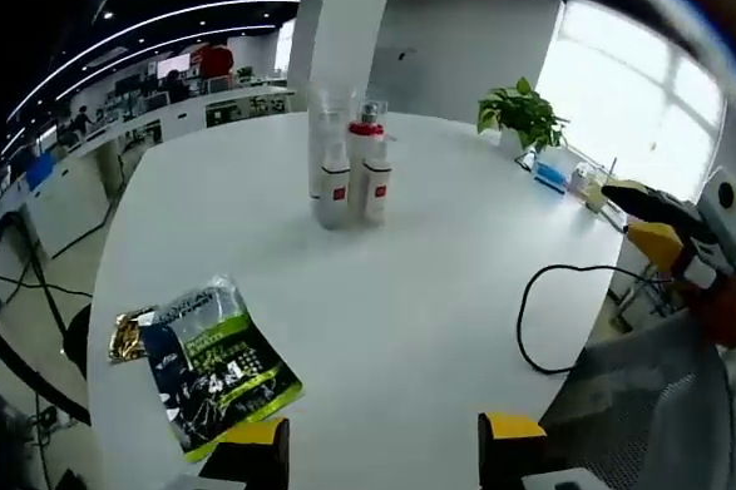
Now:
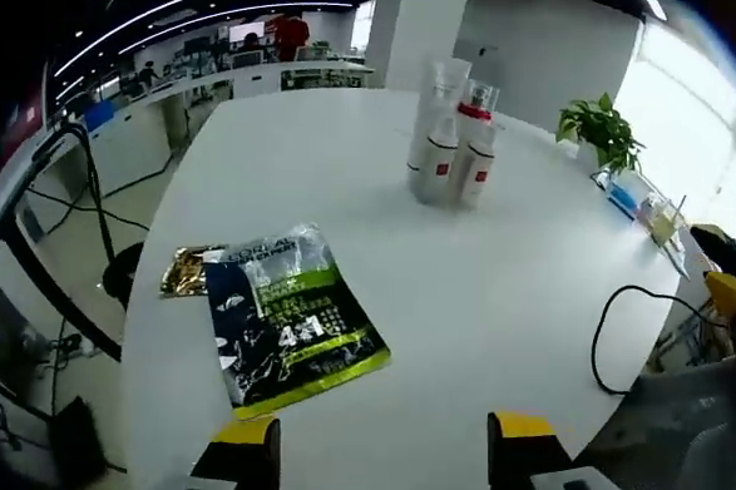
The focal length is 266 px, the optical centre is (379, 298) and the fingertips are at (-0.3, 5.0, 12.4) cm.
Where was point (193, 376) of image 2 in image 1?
[150, 430]
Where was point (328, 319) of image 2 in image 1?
[246, 362]
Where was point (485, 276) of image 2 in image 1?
[393, 289]
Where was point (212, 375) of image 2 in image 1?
[163, 427]
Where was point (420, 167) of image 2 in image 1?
[320, 195]
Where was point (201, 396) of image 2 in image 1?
[159, 447]
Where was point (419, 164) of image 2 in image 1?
[318, 192]
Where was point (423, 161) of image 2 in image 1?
[320, 188]
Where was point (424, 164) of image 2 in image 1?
[321, 192]
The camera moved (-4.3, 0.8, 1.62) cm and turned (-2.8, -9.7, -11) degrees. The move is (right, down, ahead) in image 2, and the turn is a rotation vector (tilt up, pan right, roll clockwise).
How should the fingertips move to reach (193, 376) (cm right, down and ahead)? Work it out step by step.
Match in image 1: (150, 430)
Lens distortion: too large to triangulate
Estimated depth ≈ 14.9 cm
Right of the camera ≈ -13.2 cm
Down from the camera ≈ 5.6 cm
From the fingertips = (right, down, depth) − fingertips = (-13.2, 5.6, 14.9) − (-0.3, 5.0, 12.4) = (-12.9, 0.6, 2.5) cm
If I closed now, would that point be between the fingertips? no
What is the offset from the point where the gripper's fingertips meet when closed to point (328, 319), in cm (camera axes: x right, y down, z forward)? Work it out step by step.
Match in image 1: (246, 362)
Lens distortion: too large to triangulate
Estimated depth ≈ 19.1 cm
Right of the camera = (x − centre x) × depth ÷ focal length = (328 − 379) × 19.1 ÷ 266 = -3.7 cm
Down from the camera = (y − centre y) × depth ÷ focal length = (319 − 298) × 19.1 ÷ 266 = 1.5 cm
From the fingertips = (right, down, depth) − fingertips = (-3.7, 1.5, 19.1) − (-0.3, 5.0, 12.4) = (-3.4, -3.5, 6.7) cm
If I closed now, would that point be between the fingertips? no
